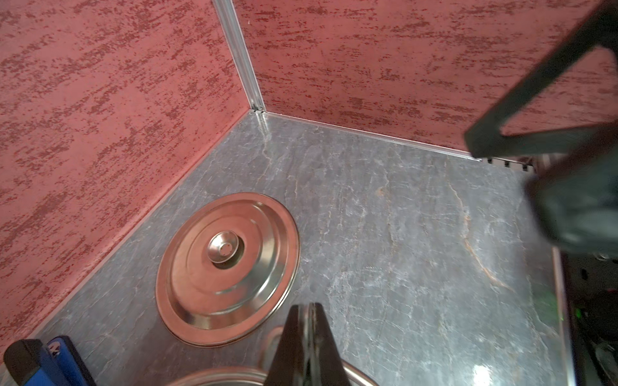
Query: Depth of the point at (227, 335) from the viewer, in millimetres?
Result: 323 mm
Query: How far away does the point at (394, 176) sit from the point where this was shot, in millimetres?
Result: 452 mm
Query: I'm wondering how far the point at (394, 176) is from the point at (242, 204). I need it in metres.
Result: 0.322 m
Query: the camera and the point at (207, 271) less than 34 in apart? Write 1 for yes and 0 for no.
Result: 1
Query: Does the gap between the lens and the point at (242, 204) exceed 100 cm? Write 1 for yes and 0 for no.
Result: 0
